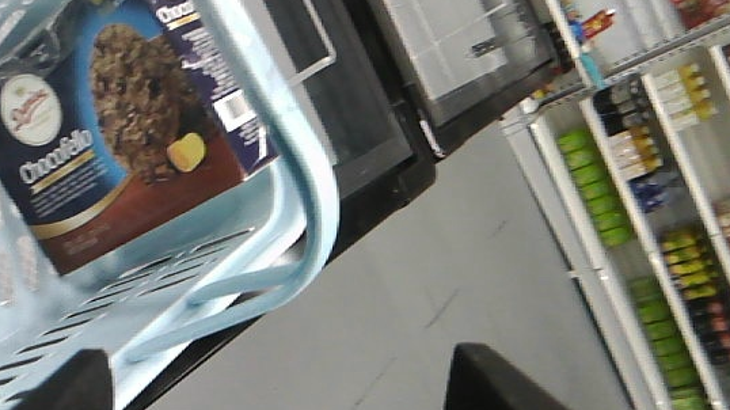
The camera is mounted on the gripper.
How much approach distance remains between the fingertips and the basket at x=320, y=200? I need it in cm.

Approximately 8.3cm

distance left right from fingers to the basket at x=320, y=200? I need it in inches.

0.5in right

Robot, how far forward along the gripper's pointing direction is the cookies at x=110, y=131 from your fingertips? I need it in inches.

Approximately 9.5in

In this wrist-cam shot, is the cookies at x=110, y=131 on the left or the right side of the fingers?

Left

